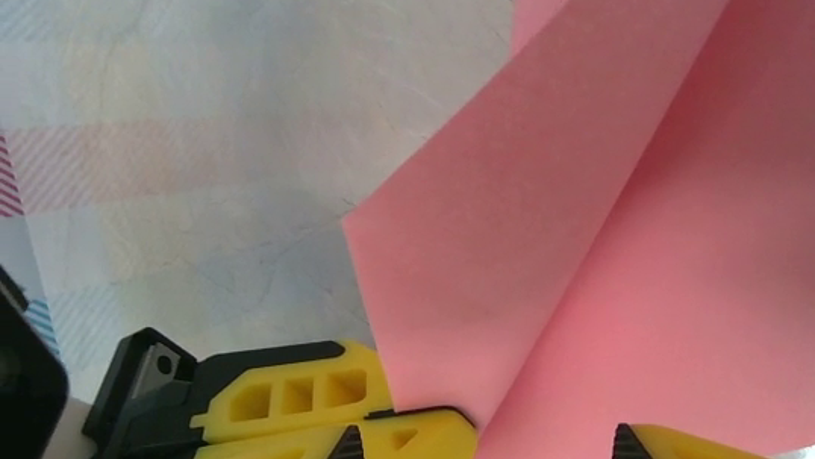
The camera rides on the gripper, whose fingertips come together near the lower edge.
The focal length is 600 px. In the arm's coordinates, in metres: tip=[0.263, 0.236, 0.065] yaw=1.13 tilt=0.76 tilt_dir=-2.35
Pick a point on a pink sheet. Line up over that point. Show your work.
Pink sheet: at (746, 305)
Going straight down, the gripper lands at: (654, 342)
Offset right in the picture ≈ 0.018 m
Offset up in the picture ≈ 0.013 m
Picture right, in the arm's axes = (cos(yaw), sin(yaw)) = (cos(1.13), sin(1.13)) = (0.427, 0.904)
Picture up, in the arm's axes = (-sin(yaw), cos(yaw)) = (-0.904, 0.427)
Move = offset right × picture right + offset up × picture up = 0.018 × (0.427, 0.904) + 0.013 × (-0.904, 0.427) = (-0.004, 0.022) m
New position = tip + move = (0.263, 0.236) + (-0.004, 0.022) = (0.259, 0.258) m
Length of the move = √((-0.004)² + 0.022²) = 0.022 m
Lined up before moving (within 0.02 m)? 0.022 ≥ 0.02, so no
